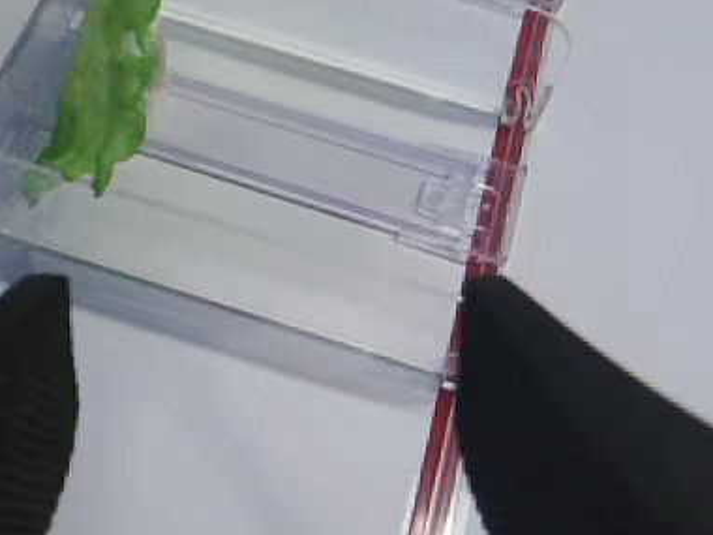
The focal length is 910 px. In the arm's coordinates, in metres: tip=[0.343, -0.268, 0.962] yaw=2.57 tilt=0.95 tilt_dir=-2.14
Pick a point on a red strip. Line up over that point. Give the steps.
Red strip: at (494, 256)
Where the gripper would land: (267, 533)
Offset right in the picture ≈ 0.076 m
Offset up in the picture ≈ 0.087 m
Picture right, in the arm's axes = (cos(yaw), sin(yaw)) = (cos(2.57), sin(2.57)) = (-0.841, 0.541)
Picture up, in the arm's axes = (-sin(yaw), cos(yaw)) = (-0.541, -0.841)
Move = offset right × picture right + offset up × picture up = 0.076 × (-0.841, 0.541) + 0.087 × (-0.541, -0.841) = (-0.111, -0.032) m
Goal = tip + move = (0.343, -0.268) + (-0.111, -0.032) = (0.232, -0.300) m
Length of the move = √((-0.111)² + (-0.032)²) = 0.116 m
Lined up before moving (within 0.02 m)? 0.116 ≥ 0.02, so no
